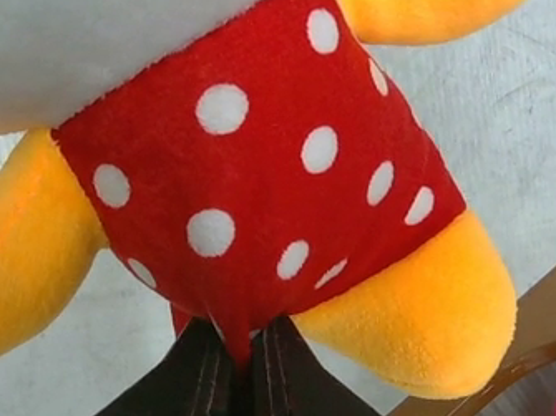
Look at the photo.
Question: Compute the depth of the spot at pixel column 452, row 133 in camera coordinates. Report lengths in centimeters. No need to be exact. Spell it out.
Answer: Thirty-seven centimetres.

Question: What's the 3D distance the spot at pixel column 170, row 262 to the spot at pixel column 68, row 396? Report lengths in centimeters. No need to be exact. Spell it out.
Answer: Twenty-four centimetres.

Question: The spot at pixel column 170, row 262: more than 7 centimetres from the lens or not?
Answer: Yes.

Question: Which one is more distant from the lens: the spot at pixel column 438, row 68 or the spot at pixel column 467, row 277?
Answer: The spot at pixel column 438, row 68.

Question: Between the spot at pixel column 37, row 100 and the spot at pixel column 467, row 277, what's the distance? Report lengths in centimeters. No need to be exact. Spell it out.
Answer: Nine centimetres.

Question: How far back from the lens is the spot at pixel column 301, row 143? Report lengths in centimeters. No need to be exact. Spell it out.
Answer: Eleven centimetres.

